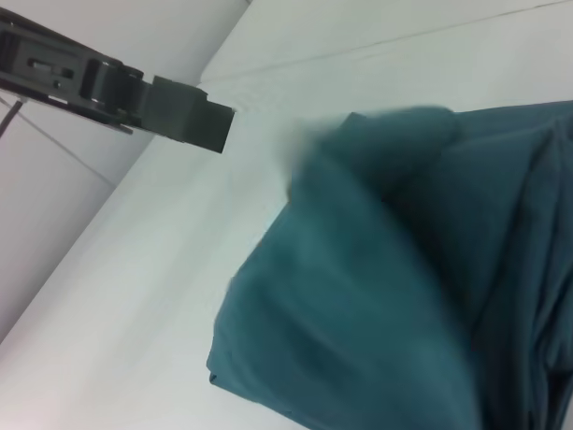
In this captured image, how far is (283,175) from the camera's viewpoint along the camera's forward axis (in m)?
0.563

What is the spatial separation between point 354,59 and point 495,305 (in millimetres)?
379

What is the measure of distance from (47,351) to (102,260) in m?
0.127

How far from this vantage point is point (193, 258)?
577 millimetres

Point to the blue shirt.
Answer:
(385, 302)

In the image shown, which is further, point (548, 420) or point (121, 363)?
point (121, 363)

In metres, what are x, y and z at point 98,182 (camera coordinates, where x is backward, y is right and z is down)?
(-0.921, -0.301, -0.052)

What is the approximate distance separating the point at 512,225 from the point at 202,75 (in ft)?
2.333

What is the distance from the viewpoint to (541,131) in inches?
13.63

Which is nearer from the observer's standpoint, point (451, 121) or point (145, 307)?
point (451, 121)

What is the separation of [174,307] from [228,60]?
18.79 inches

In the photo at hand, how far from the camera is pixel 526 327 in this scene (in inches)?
10.96

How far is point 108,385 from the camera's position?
538 millimetres

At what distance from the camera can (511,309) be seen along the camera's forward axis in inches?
11.40

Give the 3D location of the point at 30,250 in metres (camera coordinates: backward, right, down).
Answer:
(-0.880, -0.391, 0.054)

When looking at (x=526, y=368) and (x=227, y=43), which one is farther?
(x=227, y=43)

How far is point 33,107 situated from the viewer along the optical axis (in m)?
0.855

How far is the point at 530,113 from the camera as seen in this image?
1.208 ft
